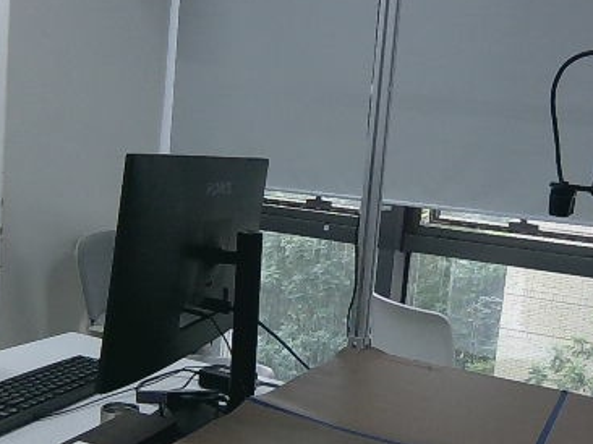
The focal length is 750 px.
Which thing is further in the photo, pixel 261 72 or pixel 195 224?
pixel 261 72

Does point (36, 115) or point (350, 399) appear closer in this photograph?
point (350, 399)

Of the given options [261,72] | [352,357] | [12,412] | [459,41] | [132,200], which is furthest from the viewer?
[261,72]

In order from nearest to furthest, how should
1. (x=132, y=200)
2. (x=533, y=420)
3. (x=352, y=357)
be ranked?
(x=132, y=200)
(x=533, y=420)
(x=352, y=357)

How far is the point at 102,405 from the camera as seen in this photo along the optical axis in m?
1.229

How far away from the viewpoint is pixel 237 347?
3.932 ft

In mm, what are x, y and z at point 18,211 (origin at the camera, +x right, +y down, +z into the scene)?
(-819, -30, 2290)

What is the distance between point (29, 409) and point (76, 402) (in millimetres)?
102

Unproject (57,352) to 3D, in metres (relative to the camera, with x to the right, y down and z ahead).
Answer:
(-0.495, 0.272, 1.591)

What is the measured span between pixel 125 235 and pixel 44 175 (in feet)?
4.994

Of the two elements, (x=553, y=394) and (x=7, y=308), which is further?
(x=7, y=308)

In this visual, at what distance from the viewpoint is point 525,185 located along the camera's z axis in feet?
7.887

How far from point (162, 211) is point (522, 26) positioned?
1717 millimetres

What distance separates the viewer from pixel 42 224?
2382mm

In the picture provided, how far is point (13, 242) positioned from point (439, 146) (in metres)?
1.368

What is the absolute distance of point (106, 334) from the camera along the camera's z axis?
0.967 meters

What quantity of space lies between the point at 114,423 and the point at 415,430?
1.379ft

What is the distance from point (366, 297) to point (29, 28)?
1420 mm

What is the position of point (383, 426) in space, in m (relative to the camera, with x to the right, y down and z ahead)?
(0.120, 0.284, 1.025)

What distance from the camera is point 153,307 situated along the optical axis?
1.062 meters

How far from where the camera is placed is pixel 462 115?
8.097ft

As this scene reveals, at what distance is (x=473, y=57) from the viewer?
2.441 metres

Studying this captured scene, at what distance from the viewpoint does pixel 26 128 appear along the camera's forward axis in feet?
7.483
